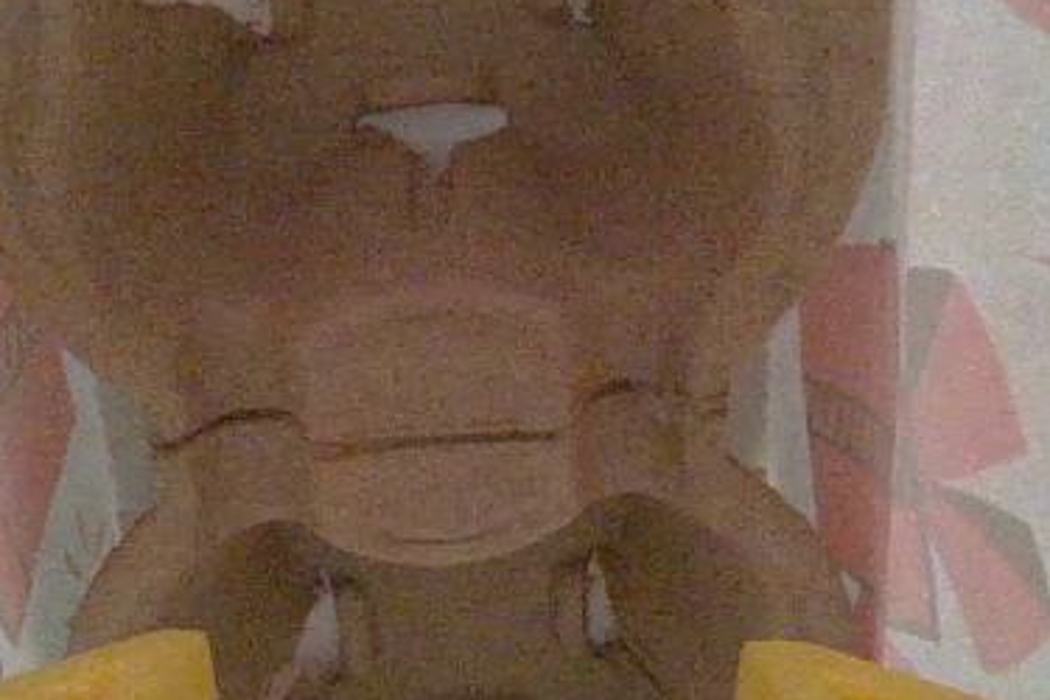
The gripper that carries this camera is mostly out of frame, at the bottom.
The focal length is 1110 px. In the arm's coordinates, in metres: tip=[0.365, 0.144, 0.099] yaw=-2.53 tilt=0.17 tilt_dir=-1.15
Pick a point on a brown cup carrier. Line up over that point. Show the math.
Brown cup carrier: pixel (429, 217)
Where the gripper would land: (467, 481)
Offset right in the picture ≈ -0.004 m
Offset up in the picture ≈ 0.029 m
Picture right, in the arm's axes = (cos(yaw), sin(yaw)) = (cos(-2.53), sin(-2.53)) = (-0.819, -0.574)
Picture up, in the arm's axes = (-sin(yaw), cos(yaw)) = (0.574, -0.819)
Move = offset right * picture right + offset up * picture up = -0.004 * (-0.819, -0.574) + 0.029 * (0.574, -0.819) = (0.020, -0.021) m
New position = tip + move = (0.365, 0.144) + (0.020, -0.021) = (0.385, 0.123) m
Distance to move = sqrt(0.020^2 + (-0.021)^2) = 0.029 m
Lined up to begin with (within 0.02 m)? 0.029 >= 0.02, so no
